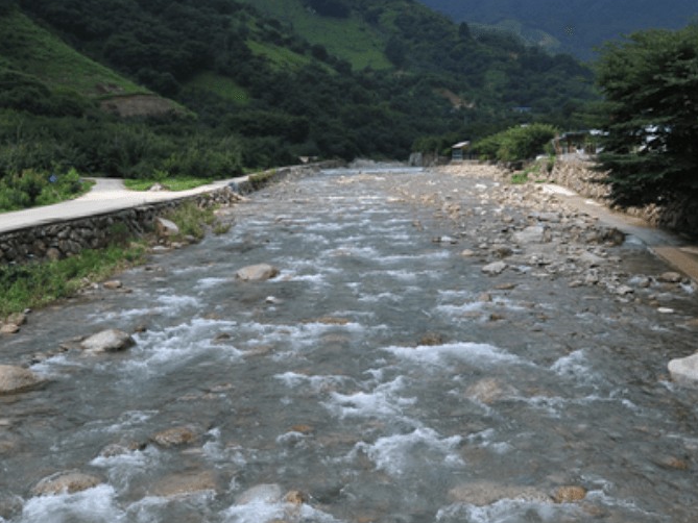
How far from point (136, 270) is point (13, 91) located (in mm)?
33233

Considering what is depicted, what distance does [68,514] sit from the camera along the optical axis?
4151 mm

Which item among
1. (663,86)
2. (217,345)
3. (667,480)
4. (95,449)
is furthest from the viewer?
(663,86)

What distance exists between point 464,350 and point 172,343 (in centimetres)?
351

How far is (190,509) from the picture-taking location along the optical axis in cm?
413

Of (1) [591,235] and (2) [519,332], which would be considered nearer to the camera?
(2) [519,332]

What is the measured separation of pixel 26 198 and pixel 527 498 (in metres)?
14.7

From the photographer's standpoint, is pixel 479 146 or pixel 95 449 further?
pixel 479 146

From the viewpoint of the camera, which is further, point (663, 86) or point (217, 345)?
point (663, 86)

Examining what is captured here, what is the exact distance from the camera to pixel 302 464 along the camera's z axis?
15.4 ft

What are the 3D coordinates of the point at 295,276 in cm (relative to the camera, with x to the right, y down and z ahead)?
(-96, 28, 1134)

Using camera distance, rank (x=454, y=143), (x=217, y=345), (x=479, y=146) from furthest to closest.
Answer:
1. (x=454, y=143)
2. (x=479, y=146)
3. (x=217, y=345)

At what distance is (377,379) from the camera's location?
248 inches

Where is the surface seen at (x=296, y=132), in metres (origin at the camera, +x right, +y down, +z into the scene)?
(-6.32, -15.80, 76.24)

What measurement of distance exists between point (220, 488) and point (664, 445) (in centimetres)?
339

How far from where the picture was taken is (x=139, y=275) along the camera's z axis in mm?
11511

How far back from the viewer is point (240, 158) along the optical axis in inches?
1407

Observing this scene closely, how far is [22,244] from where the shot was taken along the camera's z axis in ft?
35.7

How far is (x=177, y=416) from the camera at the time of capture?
5.55 metres

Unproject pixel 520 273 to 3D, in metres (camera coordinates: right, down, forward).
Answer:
(3.09, 0.21, 10.97)

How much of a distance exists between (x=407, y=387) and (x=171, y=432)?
2242 millimetres

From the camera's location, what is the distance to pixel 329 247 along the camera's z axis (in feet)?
47.3

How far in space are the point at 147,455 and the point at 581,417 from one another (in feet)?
11.8
